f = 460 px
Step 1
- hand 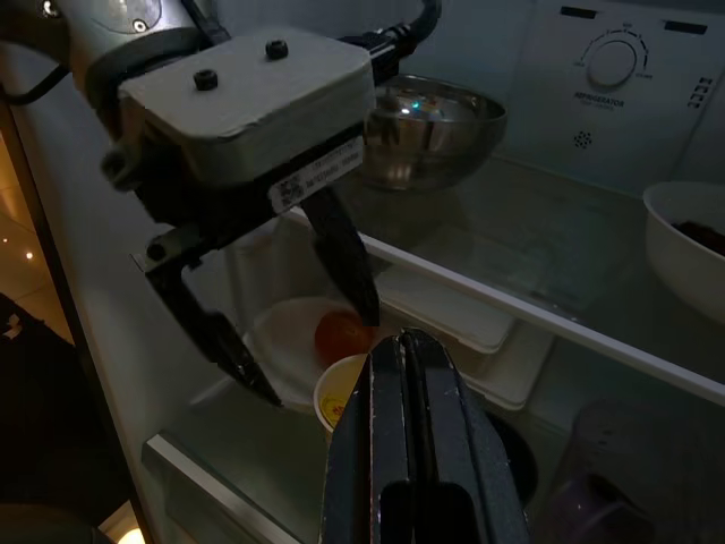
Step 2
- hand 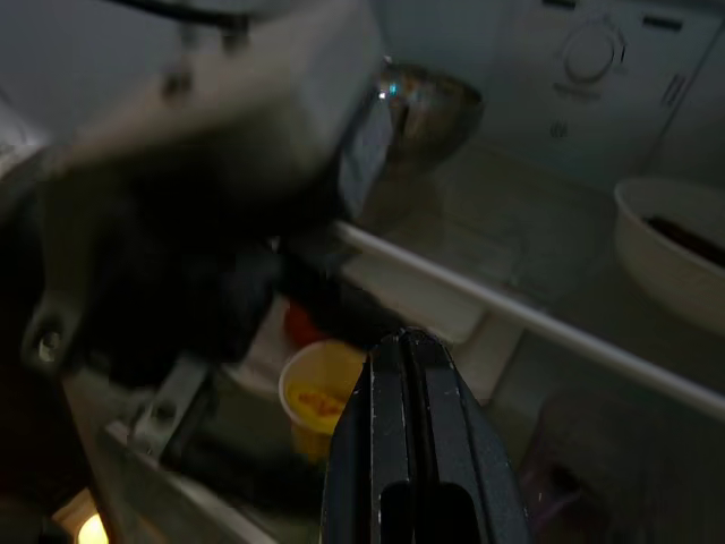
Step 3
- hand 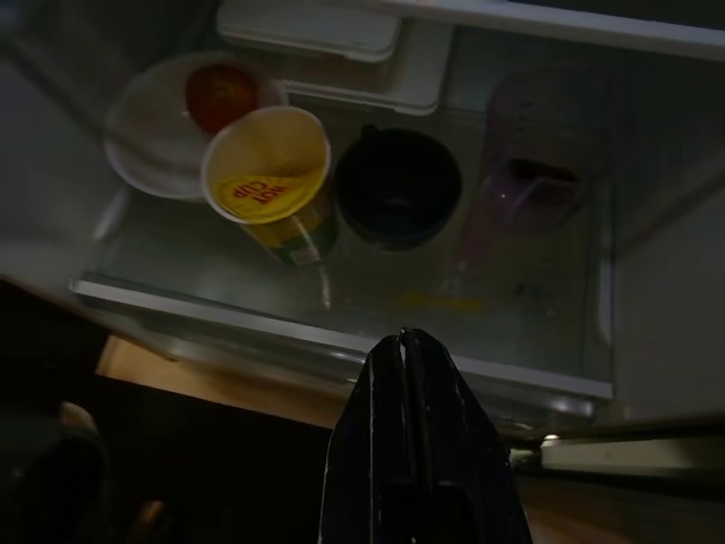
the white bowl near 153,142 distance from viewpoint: 38.1 centimetres
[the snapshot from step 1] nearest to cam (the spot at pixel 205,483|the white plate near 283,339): The spot at pixel 205,483
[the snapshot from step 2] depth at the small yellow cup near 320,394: 37.0 centimetres
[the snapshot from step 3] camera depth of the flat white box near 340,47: 35.5 centimetres
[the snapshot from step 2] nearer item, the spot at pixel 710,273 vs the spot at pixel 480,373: The spot at pixel 710,273
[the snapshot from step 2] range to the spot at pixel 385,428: 7.4 centimetres
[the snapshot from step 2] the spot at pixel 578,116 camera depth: 43.2 centimetres
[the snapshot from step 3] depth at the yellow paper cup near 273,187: 31.2 centimetres
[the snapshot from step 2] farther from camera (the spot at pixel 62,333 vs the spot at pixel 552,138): The spot at pixel 552,138
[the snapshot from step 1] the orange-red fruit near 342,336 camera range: 46.8 centimetres
